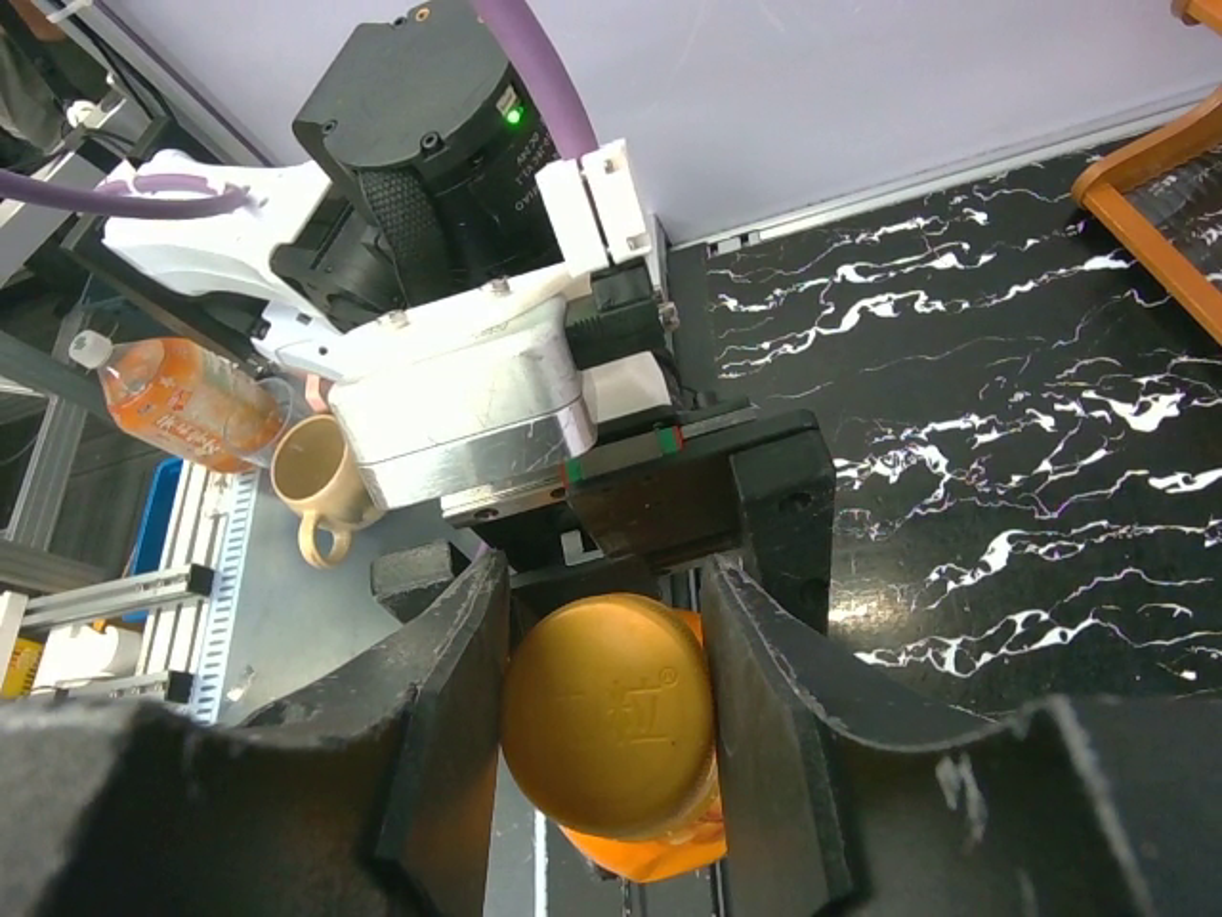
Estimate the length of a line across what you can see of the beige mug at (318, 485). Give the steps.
Actual span: about 11.6 cm
Opposite edges: (291, 430), (348, 547)
Span in the image = sqrt((348 - 291)^2 + (547 - 430)^2) = 130 px
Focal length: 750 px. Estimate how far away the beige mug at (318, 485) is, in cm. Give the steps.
Depth = focal length * actual span / span in the image = 750 * 11.6 / 130 = 66.9 cm
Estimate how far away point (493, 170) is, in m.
0.184
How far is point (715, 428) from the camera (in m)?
0.176
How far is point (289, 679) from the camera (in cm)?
68.0
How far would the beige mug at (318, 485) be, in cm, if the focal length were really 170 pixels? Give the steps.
Depth = focal length * actual span / span in the image = 170 * 11.6 / 130 = 15.2 cm
